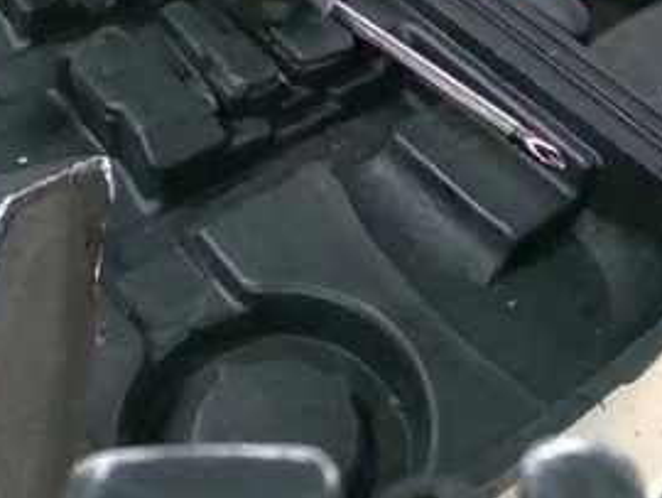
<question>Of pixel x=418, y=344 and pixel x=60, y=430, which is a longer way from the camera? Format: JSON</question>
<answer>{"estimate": "pixel x=418, y=344"}</answer>
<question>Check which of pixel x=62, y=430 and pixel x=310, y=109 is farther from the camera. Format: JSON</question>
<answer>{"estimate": "pixel x=310, y=109"}</answer>
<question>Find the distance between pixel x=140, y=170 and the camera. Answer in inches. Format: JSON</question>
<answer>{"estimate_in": 9.5}</answer>
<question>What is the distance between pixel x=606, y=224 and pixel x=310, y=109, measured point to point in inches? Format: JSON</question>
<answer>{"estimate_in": 3.2}</answer>
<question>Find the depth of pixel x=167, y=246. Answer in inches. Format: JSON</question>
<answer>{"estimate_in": 8.9}</answer>
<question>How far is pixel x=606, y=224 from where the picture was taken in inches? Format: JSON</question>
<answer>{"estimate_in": 9.3}</answer>
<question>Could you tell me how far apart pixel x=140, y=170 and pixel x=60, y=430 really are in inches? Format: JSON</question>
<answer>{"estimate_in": 6.6}</answer>
